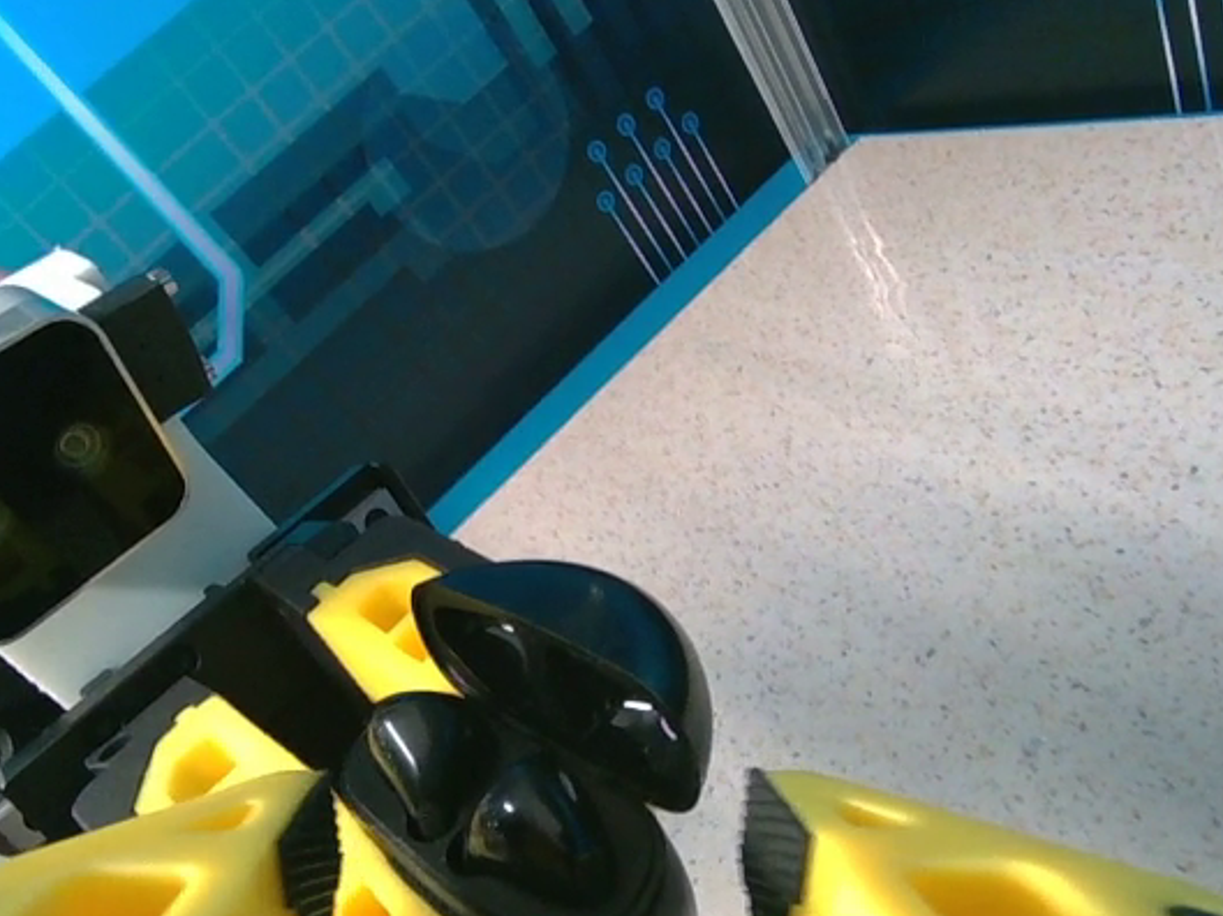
What's the actual width across the black earbud near (433, 748) (centimeters)?
roughly 1.3 cm

What's the camera depth reading for the black earbud near (433, 748) (centimeters)?
roughly 10.3 cm

